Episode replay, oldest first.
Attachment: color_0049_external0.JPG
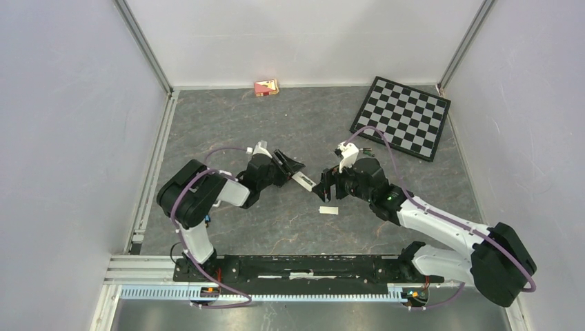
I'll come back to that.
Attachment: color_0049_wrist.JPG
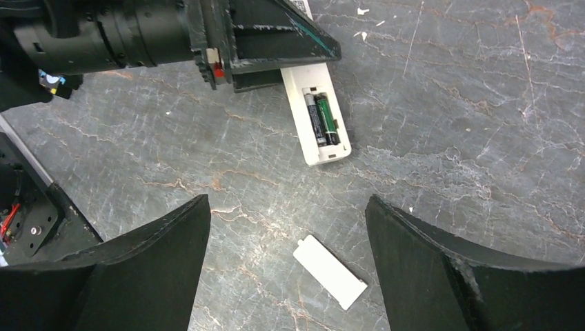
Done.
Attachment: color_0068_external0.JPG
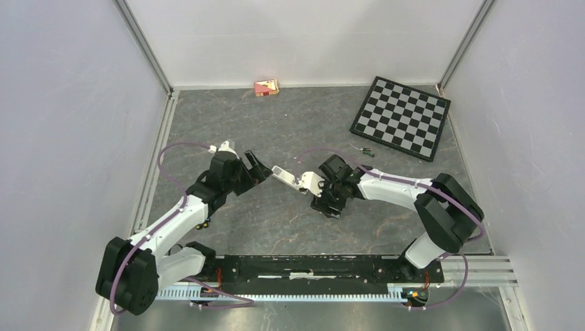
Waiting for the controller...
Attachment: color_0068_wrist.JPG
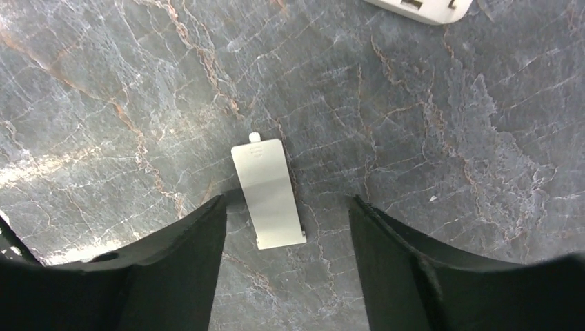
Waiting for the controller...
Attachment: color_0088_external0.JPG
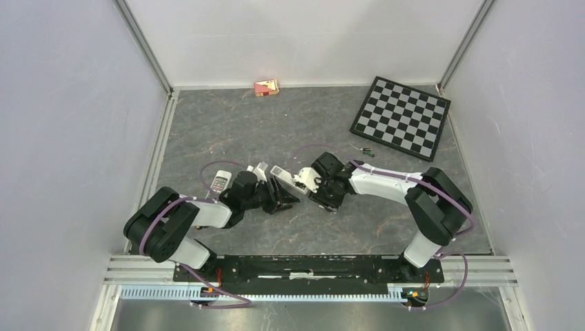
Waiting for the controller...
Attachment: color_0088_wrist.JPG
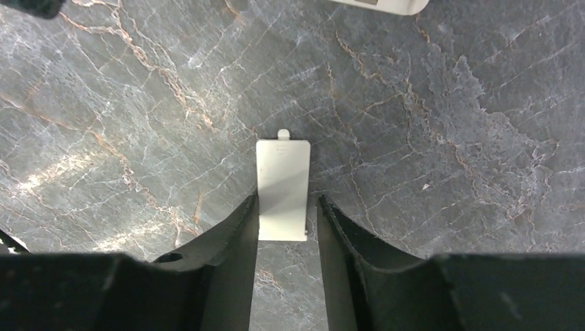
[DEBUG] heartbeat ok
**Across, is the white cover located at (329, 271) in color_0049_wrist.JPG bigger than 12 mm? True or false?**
True.

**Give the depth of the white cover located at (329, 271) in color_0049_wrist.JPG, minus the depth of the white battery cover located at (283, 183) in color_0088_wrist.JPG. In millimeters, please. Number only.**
102

